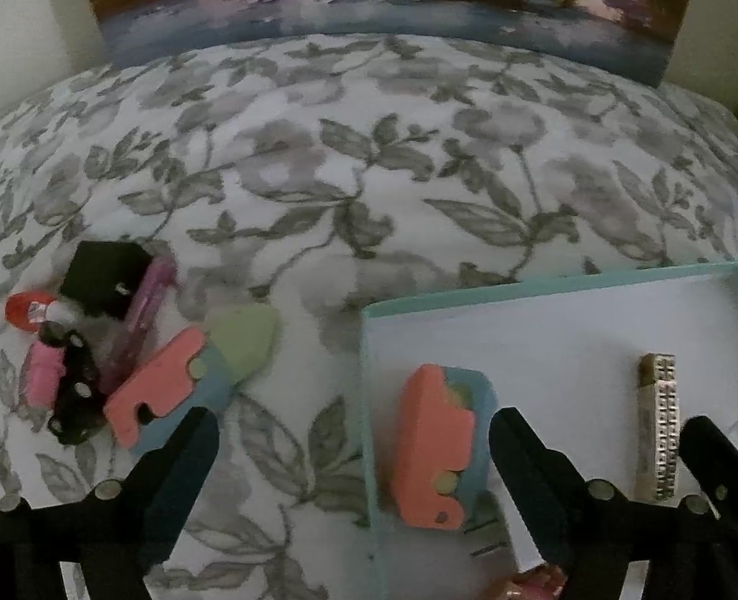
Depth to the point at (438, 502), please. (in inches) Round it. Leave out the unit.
5
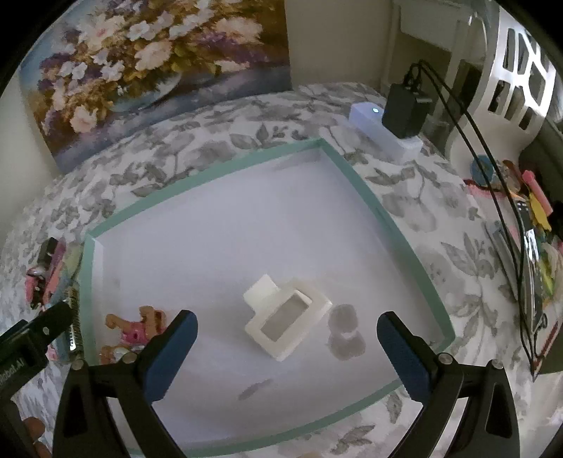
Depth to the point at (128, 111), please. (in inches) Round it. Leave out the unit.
11
